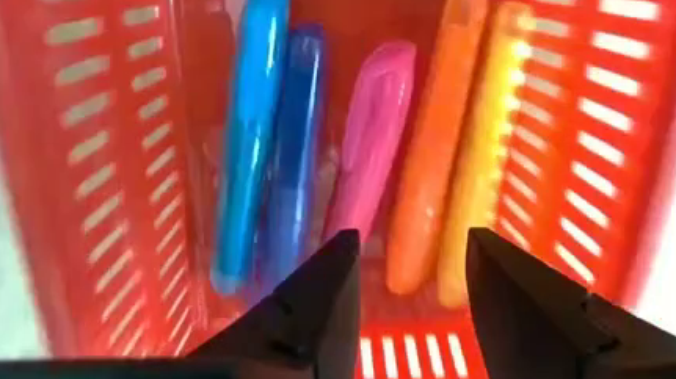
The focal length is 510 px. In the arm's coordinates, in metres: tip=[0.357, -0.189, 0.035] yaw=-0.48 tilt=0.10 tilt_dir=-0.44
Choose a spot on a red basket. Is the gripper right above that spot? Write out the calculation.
Red basket: at (0, 113)
Going straight down, the gripper lands at: (398, 191)
Gap right in the picture: about -0.069 m
Gap up in the picture: about 0.035 m
Picture right, in the arm's axes = (cos(yaw), sin(yaw)) = (cos(-0.48), sin(-0.48)) = (0.887, -0.462)
Picture up, in the arm's axes = (-sin(yaw), cos(yaw)) = (0.462, 0.887)
Move = gap right * picture right + gap up * picture up = -0.069 * (0.887, -0.462) + 0.035 * (0.462, 0.887) = (-0.045, 0.063) m
New position = tip + move = (0.357, -0.189) + (-0.045, 0.063) = (0.312, -0.126) m
Length of the move = sqrt((-0.045)^2 + 0.063^2) = 0.077 m
Lined up (within 0.02 m)? 0.077 >= 0.02, so no
